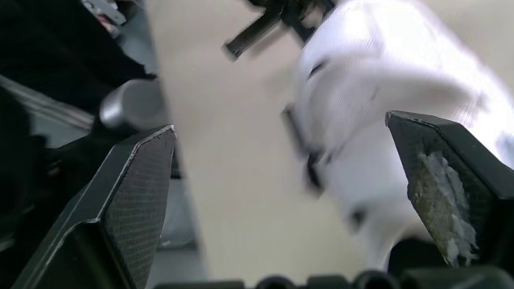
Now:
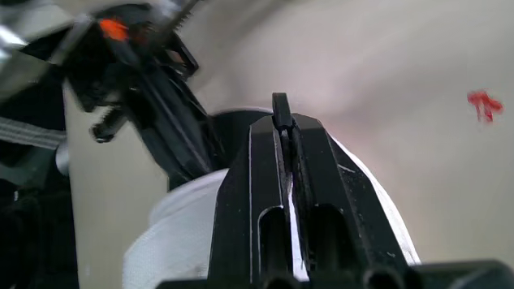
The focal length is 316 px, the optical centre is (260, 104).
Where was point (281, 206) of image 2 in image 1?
on the gripper
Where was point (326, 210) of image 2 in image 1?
on the gripper
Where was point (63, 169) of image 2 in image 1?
[109, 122]
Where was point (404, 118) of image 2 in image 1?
[497, 43]
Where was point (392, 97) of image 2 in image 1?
[484, 29]
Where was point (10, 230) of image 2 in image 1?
[76, 167]
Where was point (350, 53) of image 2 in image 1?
out of view
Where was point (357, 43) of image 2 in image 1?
out of view
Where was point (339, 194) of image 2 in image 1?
on the gripper
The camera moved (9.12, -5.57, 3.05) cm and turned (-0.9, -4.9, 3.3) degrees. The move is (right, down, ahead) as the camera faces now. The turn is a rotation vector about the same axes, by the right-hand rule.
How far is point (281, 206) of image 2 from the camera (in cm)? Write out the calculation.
Same point in image 1: it moves with the camera, so can't triangulate
Estimated depth ≈ 6.1 cm
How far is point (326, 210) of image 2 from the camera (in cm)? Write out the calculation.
Same point in image 1: it moves with the camera, so can't triangulate
Estimated depth ≈ 6.1 cm
